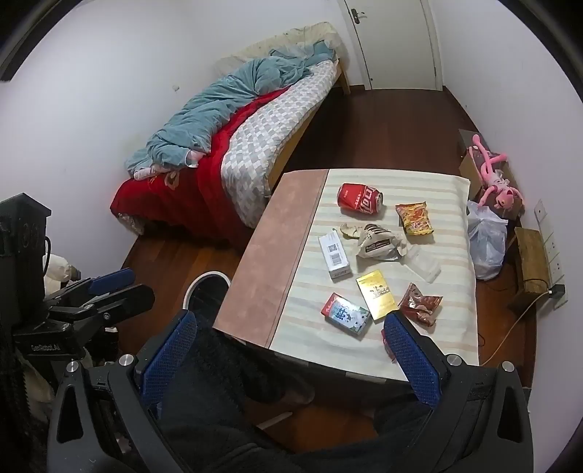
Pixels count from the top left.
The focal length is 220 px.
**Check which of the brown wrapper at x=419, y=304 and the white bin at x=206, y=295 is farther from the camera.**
The more distant is the white bin.

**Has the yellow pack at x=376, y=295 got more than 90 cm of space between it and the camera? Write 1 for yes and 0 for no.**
0

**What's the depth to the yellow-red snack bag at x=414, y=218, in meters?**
0.46 m or so.

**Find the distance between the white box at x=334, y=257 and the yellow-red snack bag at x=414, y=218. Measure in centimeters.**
21 cm

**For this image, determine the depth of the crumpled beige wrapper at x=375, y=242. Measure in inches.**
The crumpled beige wrapper at x=375, y=242 sits about 17 in away.

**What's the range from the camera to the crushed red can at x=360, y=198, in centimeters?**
I'd say 51 cm.

